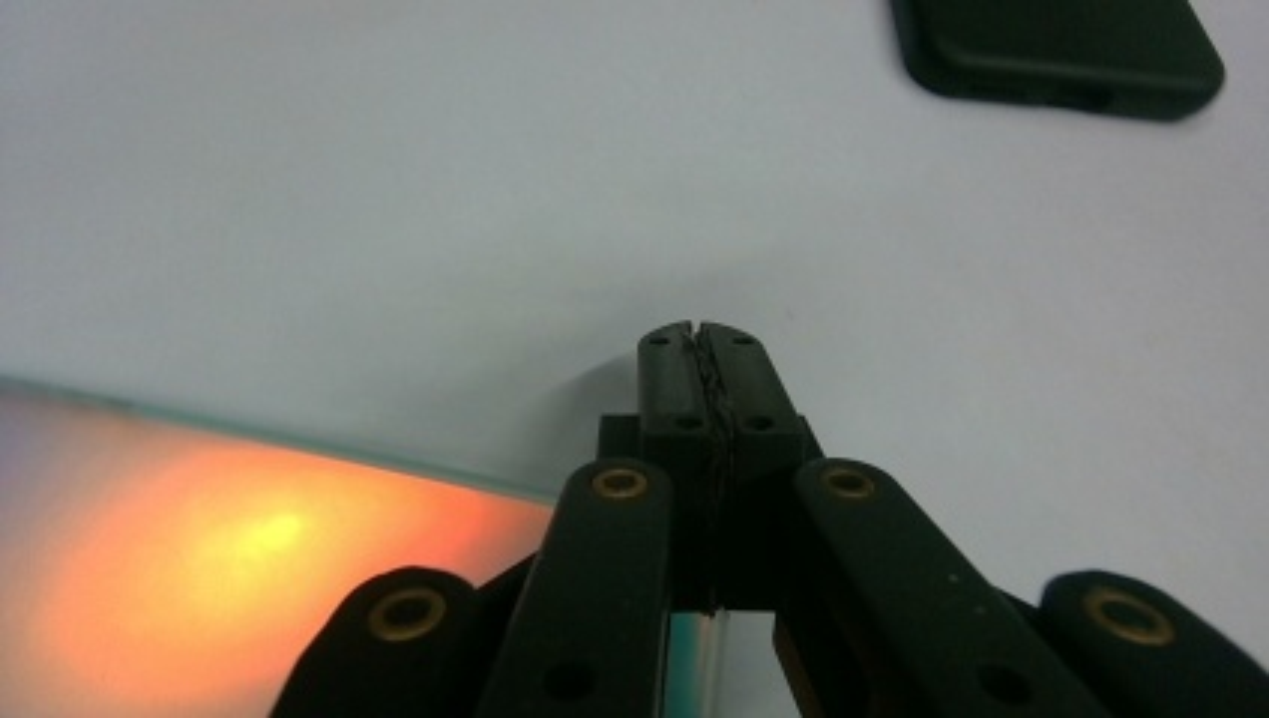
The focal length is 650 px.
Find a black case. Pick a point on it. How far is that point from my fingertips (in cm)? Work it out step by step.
Where the fingertips would meet: pixel (689, 402), depth: about 11.4 cm
Black case: pixel (1099, 55), depth: about 15.4 cm
Ahead = object depth - fingertip depth = 15.4 - 11.4 = 4.0 cm
Right of the fingertips: about 10.2 cm
Down from the fingertips: about -8.1 cm
Distance = sqrt(ahead^2 + right^2 + down^2) = sqrt(4.0^2 + 10.2^2 + (-8.1)^2) = 13.6 cm
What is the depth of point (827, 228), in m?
0.134
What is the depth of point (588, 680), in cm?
4.7
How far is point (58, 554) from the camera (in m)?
0.094
